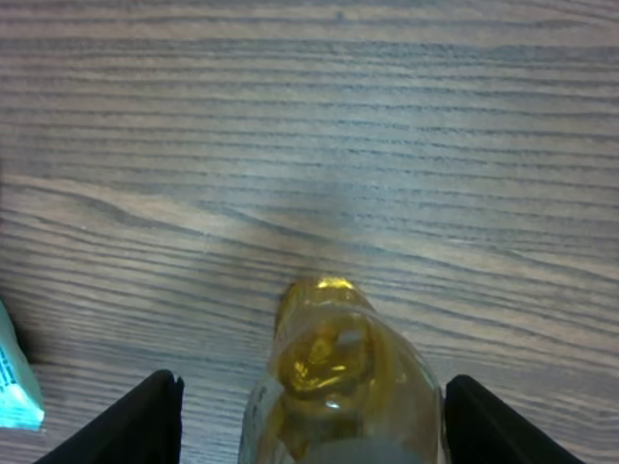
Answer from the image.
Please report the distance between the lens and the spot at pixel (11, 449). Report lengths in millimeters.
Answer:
The depth is 210 mm.
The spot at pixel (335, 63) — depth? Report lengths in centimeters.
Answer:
Depth: 21 cm.
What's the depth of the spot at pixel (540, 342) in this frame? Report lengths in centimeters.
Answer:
It's 21 cm away.
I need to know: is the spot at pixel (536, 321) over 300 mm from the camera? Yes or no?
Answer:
No.
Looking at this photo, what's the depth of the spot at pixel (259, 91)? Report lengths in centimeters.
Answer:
Around 21 cm.
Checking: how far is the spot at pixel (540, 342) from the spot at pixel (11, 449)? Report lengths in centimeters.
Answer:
approx 26 cm
